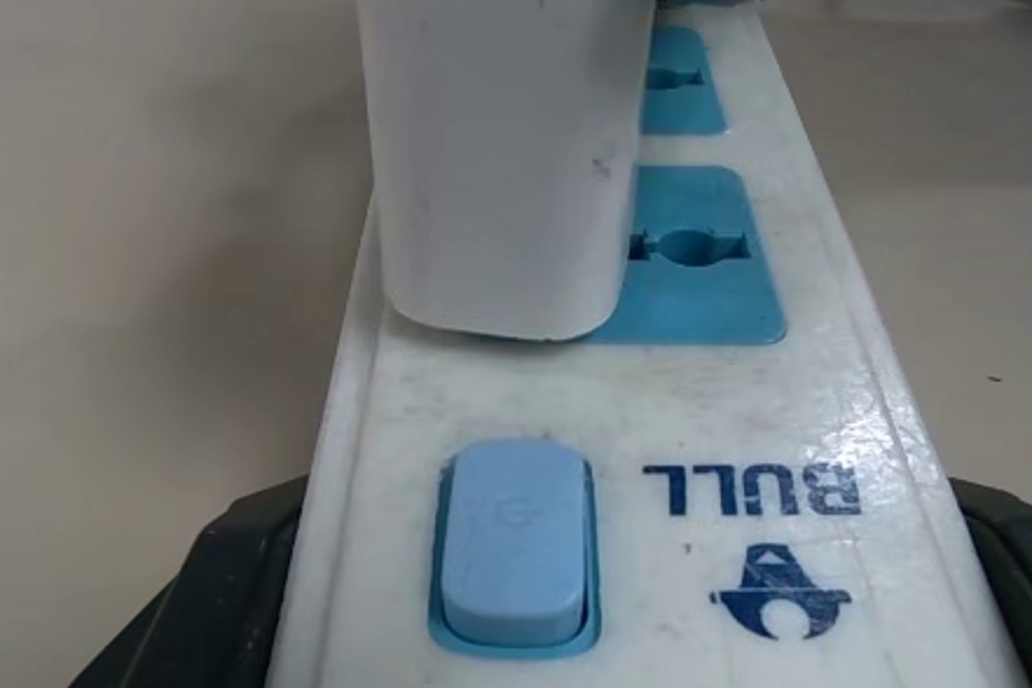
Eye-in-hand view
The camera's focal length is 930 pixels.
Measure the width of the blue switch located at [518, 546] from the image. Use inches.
0.5 in
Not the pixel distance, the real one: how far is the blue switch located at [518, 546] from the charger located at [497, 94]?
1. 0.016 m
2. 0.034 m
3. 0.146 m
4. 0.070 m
2.
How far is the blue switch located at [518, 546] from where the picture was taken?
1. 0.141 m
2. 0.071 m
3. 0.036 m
2.
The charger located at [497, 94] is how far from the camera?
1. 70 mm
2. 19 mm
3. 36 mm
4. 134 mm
1.
